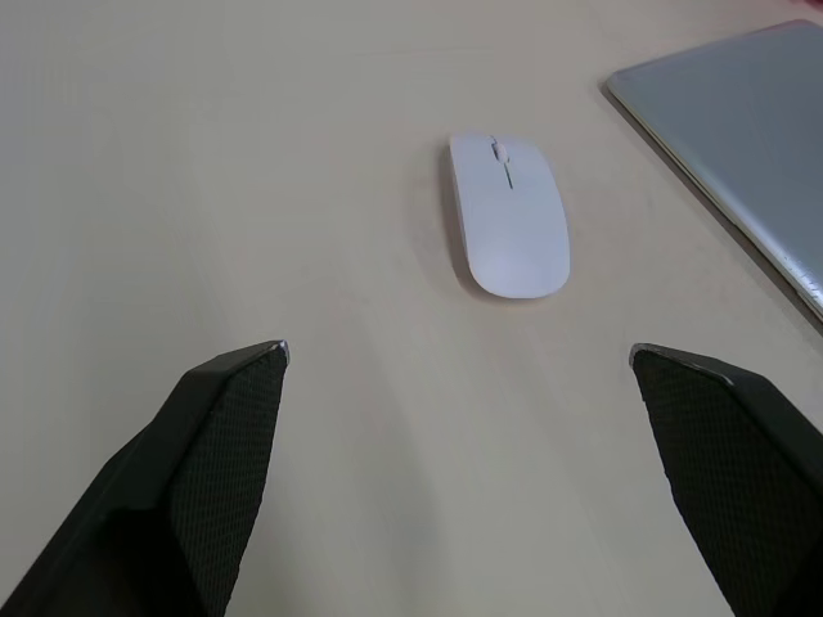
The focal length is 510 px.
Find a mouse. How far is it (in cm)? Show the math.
Location: (508, 219)
Edge pixels: (459, 222), (563, 208)
Apparent size = √((563 - 459)² + (222 - 208)²) = 105 px
Real size ≈ 5.7 cm
Distance = focal length · real size / apparent size = 510 · 5.7 / 105 = 27.7 cm
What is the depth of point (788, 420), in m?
0.066
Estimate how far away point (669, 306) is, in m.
0.258
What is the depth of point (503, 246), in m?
0.252
